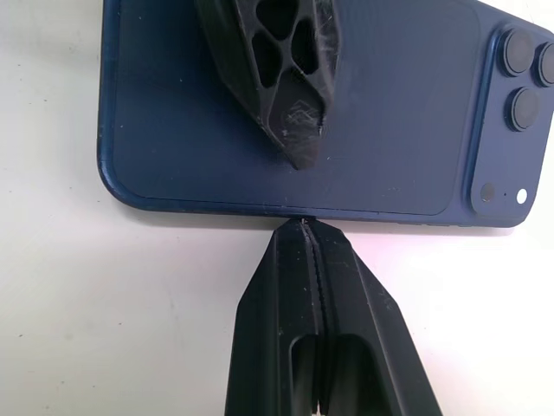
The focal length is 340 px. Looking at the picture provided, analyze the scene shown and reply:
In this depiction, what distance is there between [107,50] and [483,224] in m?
0.139

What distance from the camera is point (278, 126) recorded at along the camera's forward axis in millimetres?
79

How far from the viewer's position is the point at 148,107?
0.081m

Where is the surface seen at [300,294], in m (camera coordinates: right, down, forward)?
(0.005, 0.016, 0.062)

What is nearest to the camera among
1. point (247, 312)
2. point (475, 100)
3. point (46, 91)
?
point (247, 312)

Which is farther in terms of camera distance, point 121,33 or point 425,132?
point 425,132

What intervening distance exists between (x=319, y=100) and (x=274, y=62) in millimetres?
13

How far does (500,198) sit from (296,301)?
11.3cm

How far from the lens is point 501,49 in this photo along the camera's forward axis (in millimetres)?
119

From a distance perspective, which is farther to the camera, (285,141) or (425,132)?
(425,132)

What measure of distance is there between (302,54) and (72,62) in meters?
0.063

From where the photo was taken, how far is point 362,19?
98 mm

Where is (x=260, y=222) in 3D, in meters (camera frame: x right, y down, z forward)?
(-0.004, 0.004, 0.103)

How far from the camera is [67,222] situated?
0.299ft

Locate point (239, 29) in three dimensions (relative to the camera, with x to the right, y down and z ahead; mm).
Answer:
(-7, -35, 68)

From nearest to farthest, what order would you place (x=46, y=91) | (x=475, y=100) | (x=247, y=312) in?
(x=247, y=312)
(x=46, y=91)
(x=475, y=100)

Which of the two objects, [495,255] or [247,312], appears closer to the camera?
[247,312]

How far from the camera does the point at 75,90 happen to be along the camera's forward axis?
90 millimetres

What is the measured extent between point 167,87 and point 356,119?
54 mm

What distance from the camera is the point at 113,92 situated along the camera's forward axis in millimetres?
80

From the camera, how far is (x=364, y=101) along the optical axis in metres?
0.102

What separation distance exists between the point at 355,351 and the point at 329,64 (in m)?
0.057

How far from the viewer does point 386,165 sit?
0.358 ft
